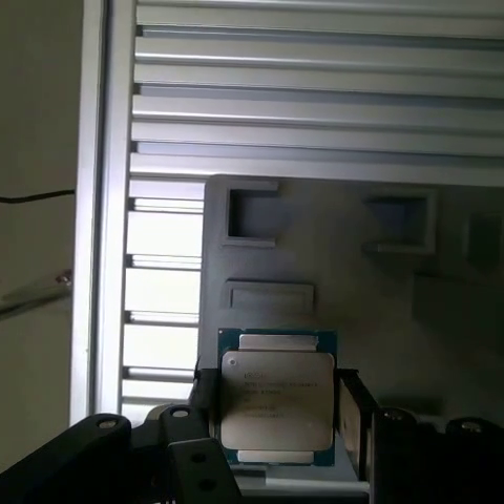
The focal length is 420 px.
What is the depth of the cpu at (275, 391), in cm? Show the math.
Real size ≈ 5.0 cm
Opposite edges: (273, 463), (277, 330)
Size in the image = √((277 - 273)² + (463 - 330)²) = 133 px
Depth = focal length · real size / size in the image = 420 · 5.0 / 133 = 15.8 cm
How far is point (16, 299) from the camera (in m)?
1.13
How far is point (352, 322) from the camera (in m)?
0.28
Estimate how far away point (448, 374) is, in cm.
28.3
